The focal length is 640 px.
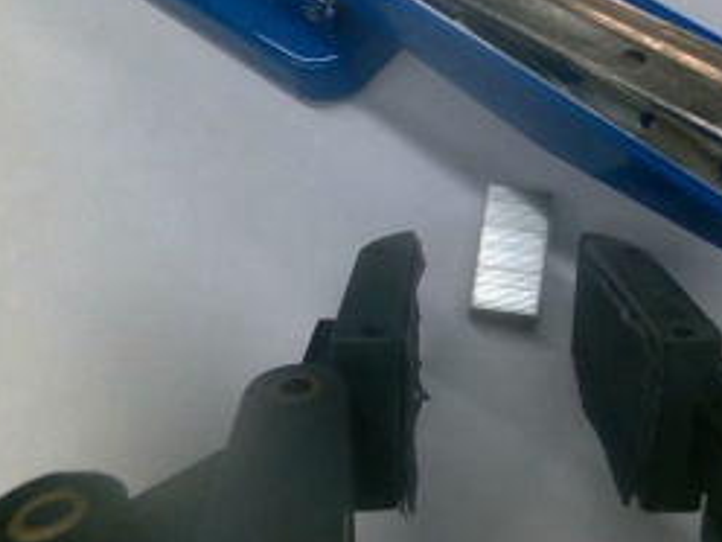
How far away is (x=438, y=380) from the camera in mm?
115

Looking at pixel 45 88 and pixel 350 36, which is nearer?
pixel 350 36

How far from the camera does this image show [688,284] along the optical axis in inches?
4.35

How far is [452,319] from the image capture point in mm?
118

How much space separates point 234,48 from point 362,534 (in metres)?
0.103

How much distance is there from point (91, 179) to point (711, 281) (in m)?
0.127

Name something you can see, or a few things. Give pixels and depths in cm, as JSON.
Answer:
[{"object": "blue stapler", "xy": [554, 27], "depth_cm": 9.2}]

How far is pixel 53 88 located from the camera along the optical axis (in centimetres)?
15.1

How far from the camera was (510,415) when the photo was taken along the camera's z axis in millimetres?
110

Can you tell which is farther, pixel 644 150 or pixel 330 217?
pixel 330 217

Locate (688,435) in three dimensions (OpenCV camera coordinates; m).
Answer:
(0.036, 0.018, 0.067)

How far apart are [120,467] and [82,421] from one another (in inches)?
0.47

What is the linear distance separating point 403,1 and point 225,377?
74 millimetres

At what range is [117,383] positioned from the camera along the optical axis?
0.127 m

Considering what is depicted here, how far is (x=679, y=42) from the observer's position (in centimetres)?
8.4

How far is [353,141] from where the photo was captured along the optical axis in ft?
0.434

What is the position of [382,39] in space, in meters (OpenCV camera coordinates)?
(0.005, -0.048, 0.130)
